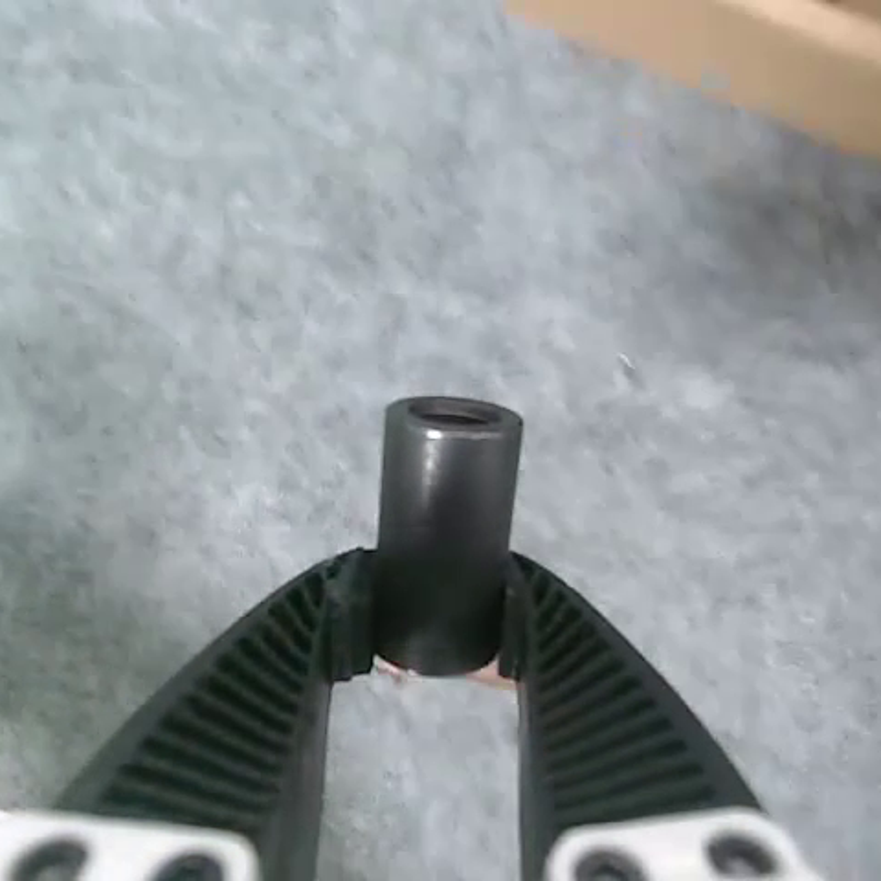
**How wide does the hand have to open to take the black sleeve? Answer in millimeters.**
19 mm

**depth from camera for the black sleeve
[A] 971 mm [B] 117 mm [C] 237 mm [D] 480 mm**
[B] 117 mm

**Give the true size of the black sleeve along its longest axis.
[A] 43 mm [B] 79 mm**
[A] 43 mm

